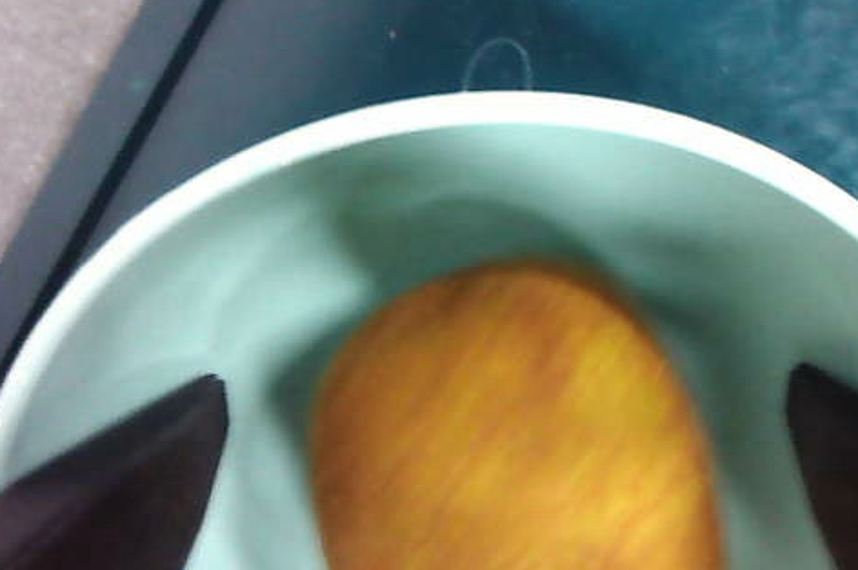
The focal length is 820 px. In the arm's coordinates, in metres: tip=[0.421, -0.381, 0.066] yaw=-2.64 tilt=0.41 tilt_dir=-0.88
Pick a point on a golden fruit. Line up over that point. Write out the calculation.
Golden fruit: at (517, 456)
Going straight down, the gripper lands at: (518, 393)
Offset right in the picture ≈ 0.001 m
Offset up in the picture ≈ -0.005 m
Picture right, in the arm's axes = (cos(yaw), sin(yaw)) = (cos(-2.64), sin(-2.64)) = (-0.877, -0.481)
Picture up, in the arm's axes = (-sin(yaw), cos(yaw)) = (0.481, -0.877)
Move = offset right × picture right + offset up × picture up = 0.001 × (-0.877, -0.481) + (-0.005) × (0.481, -0.877) = (-0.003, 0.004) m
New position = tip + move = (0.421, -0.381) + (-0.003, 0.004) = (0.418, -0.377) m
Length of the move = √((-0.003)² + 0.004²) = 0.005 m
Lined up before moving (within 0.02 m)? 0.005 < 0.02, so yes
